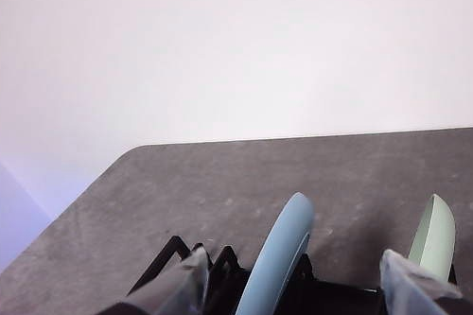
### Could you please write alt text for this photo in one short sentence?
Two plates stand upright in a black rack on a grey surface.

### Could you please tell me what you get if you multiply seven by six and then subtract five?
Thirty-seven

### How far in the gripper's pointing direction does the blue plate at <271, 282> lie beyond the fingertips in mm?
225

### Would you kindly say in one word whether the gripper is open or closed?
Open

### Is the target, the blue plate at <271, 282>, left or right of where the fingers are?
left

### Left or right of the gripper: the green plate at <439, 240>?
right

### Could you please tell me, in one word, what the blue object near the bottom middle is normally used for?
Eating

